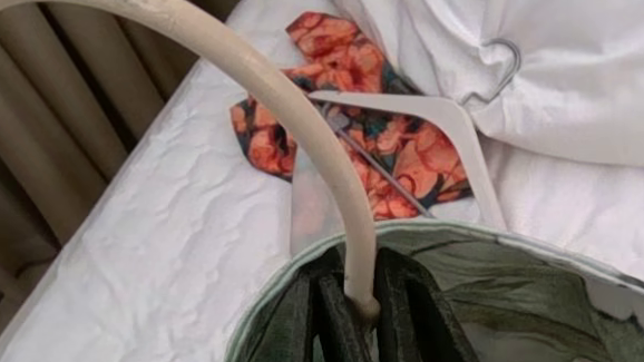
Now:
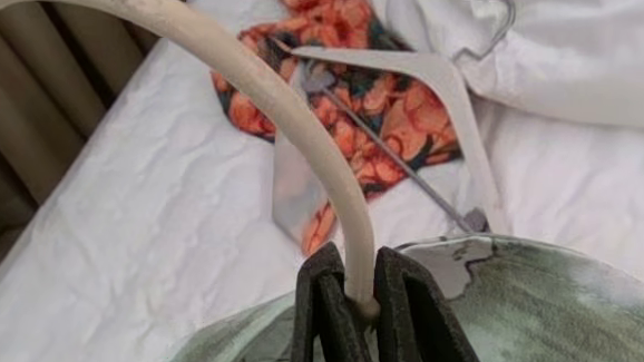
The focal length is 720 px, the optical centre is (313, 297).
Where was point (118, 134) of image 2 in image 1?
[141, 174]
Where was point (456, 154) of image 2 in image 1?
[466, 192]
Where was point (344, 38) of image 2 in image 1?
[358, 83]
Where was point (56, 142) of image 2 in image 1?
[79, 183]
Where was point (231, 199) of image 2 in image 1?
[250, 236]
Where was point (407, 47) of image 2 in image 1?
[418, 91]
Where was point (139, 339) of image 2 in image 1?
out of view
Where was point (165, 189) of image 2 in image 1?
[186, 226]
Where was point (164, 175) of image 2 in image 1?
[185, 212]
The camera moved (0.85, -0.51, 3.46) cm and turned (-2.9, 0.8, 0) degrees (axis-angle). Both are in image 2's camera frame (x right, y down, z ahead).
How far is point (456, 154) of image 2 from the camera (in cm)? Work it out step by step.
Match in image 1: (466, 192)
Lens distortion: small
Without the rotation = (466, 192) rotated by (2.9, -0.8, 0) degrees = (457, 155)
Shift in x = 457 - 456 = 1 px, too small to triangulate
Depth ~ 92.7 cm
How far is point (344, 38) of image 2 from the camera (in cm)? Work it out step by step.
Match in image 1: (358, 83)
Lens distortion: small
Without the rotation = (358, 83) rotated by (2.9, -0.8, 0) degrees = (349, 43)
Shift in x = 349 - 344 = 5 px, too small to triangulate
Depth ~ 101.2 cm
